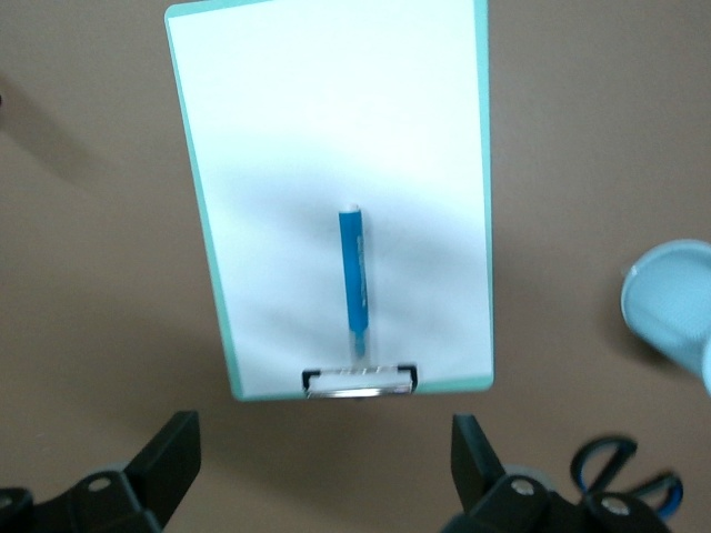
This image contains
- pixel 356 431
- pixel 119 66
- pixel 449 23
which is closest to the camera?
pixel 449 23

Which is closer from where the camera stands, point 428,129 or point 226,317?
point 428,129

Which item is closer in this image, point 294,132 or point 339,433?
point 294,132

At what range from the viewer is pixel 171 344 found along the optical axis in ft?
1.21

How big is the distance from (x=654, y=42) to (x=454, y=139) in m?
0.14

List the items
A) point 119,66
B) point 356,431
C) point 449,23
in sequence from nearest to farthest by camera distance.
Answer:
point 449,23
point 119,66
point 356,431

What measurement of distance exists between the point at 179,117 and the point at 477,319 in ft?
0.91

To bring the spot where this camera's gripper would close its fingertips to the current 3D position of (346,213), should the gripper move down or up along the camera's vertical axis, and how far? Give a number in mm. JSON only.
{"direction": "up", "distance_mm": 101}

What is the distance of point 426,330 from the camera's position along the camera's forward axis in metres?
0.35

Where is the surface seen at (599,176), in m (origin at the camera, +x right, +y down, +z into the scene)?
(0.175, -0.067, 0.310)

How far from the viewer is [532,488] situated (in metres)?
0.10

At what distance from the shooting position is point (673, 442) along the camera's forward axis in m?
0.36

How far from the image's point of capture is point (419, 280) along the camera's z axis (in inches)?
13.25

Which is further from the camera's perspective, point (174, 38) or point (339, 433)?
point (339, 433)

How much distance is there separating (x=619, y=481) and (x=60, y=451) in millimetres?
511

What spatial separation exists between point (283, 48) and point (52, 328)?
30.6cm

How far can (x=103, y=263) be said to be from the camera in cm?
35.3

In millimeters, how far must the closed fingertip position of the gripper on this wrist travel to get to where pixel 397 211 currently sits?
195

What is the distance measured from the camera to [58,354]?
0.38 m

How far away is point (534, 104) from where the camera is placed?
0.30 m

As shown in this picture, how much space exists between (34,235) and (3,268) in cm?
4.4

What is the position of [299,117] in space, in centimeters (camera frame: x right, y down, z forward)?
(-4.3, -11.0, 31.2)

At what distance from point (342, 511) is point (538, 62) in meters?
0.41

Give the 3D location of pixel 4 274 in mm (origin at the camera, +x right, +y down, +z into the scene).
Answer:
(-300, 5, 362)

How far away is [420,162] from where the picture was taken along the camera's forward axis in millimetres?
314

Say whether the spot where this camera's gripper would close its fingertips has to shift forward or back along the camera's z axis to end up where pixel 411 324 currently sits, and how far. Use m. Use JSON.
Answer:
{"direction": "forward", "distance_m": 0.182}

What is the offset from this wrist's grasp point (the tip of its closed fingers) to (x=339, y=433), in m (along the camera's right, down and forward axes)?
(-0.006, 0.086, 0.215)
